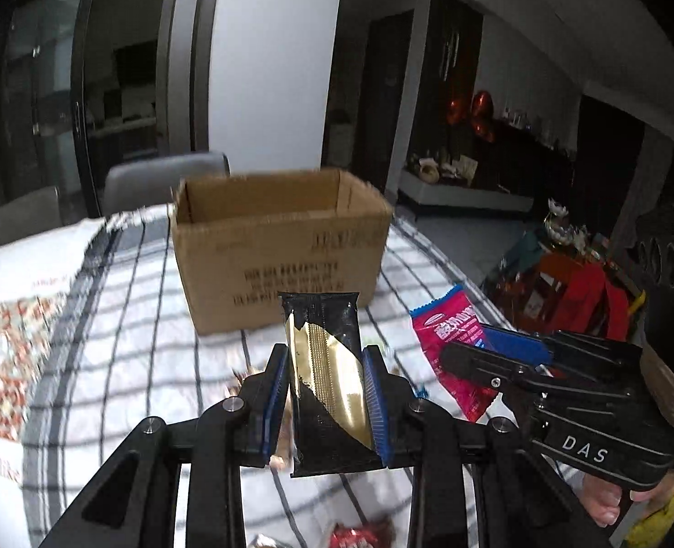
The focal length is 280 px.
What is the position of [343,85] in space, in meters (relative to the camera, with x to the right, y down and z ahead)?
(0.110, -2.383, 2.967)

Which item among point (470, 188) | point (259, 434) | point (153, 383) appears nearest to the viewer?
point (259, 434)

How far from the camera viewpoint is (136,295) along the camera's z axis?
0.34 meters

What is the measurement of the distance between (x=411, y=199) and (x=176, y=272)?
93.30 inches

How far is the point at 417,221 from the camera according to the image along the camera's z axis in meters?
2.40

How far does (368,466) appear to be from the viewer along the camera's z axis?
0.298 feet

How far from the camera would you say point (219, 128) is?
1133 millimetres

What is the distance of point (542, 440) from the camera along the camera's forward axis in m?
0.06

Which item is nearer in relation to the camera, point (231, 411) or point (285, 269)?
point (231, 411)

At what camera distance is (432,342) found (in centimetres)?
14.2

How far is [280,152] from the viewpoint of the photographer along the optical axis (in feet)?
4.36

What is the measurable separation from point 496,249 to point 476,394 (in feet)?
8.32

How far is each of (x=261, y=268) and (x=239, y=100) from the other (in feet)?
3.97

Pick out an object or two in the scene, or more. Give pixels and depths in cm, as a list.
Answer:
- open cardboard box (279, 250): 27.0 cm
- red packet (447, 331): 14.3 cm

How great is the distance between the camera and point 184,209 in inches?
11.55

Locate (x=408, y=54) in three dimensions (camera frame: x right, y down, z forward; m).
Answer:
(0.701, -2.101, 2.007)

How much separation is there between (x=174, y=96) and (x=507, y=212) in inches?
133.22

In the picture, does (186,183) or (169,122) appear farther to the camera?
(169,122)
